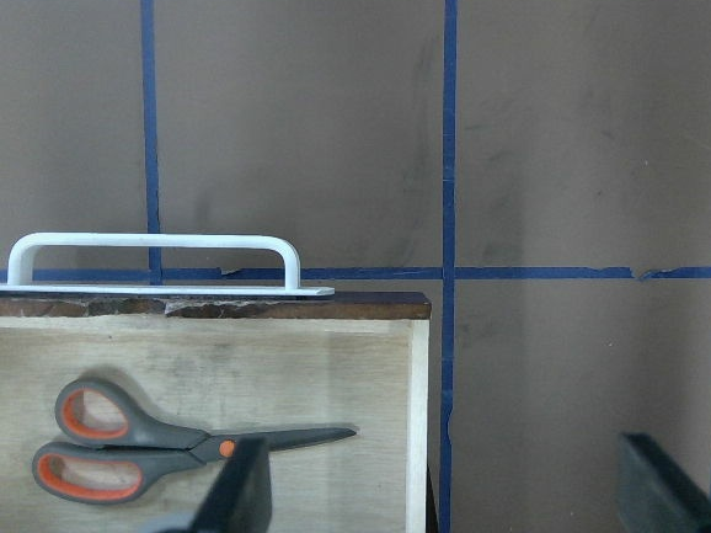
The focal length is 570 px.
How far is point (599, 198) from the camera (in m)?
0.475
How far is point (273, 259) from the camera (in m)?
0.478
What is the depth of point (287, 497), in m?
0.366
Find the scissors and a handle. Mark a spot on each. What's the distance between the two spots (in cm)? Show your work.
Scissors: at (129, 449), depth ≈ 36.0 cm
Handle: at (80, 474), depth ≈ 36.2 cm
Offset in the image plane ≈ 3.7 cm
Depth offset = 36.2 - 36.0 = 0.2 cm
Total distance = √(offset in the image plane² + depth offset²) = √(3.7² + 0.2²) = 3.7 cm
